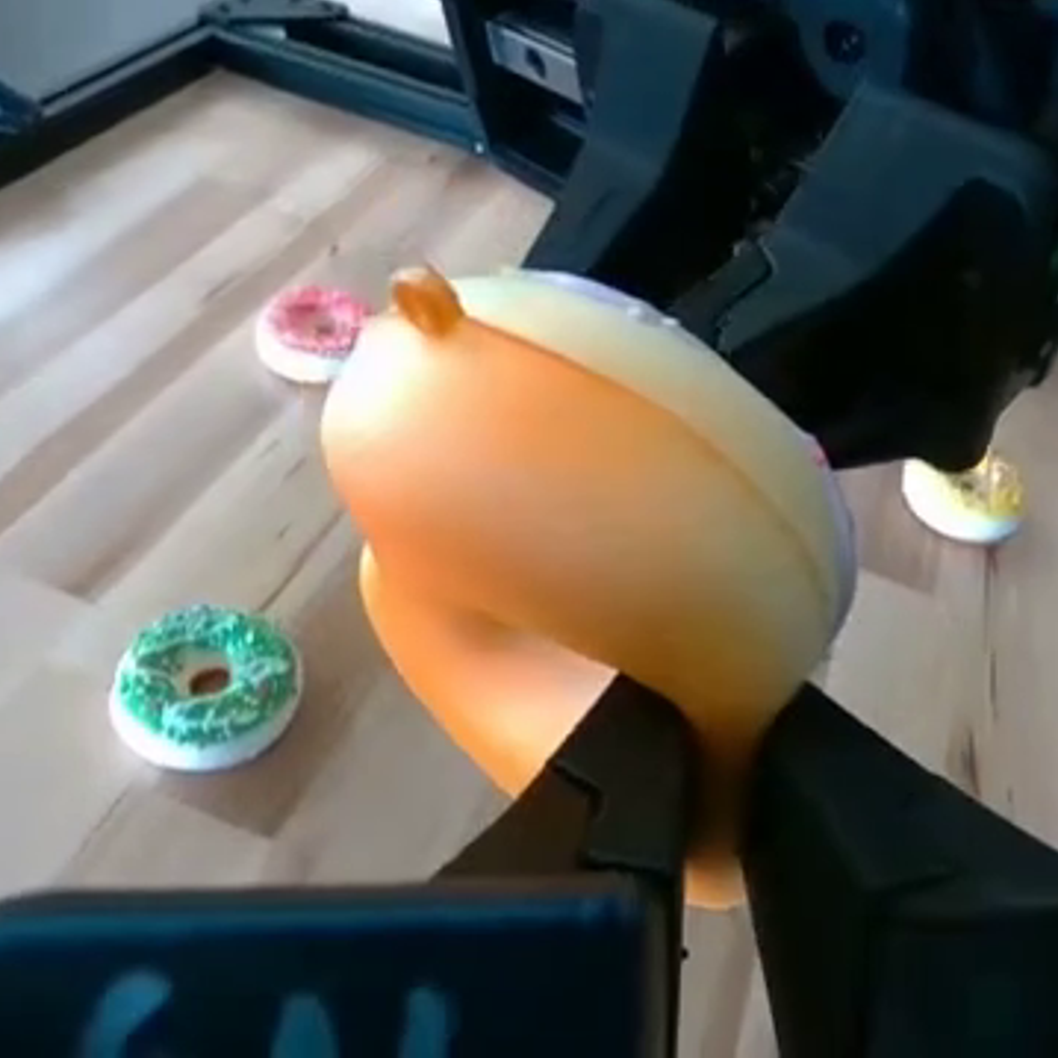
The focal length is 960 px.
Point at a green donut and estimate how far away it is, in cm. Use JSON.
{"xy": [198, 729], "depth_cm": 25.9}
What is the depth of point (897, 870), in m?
0.062
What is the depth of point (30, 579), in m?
0.301
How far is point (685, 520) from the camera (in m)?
0.082
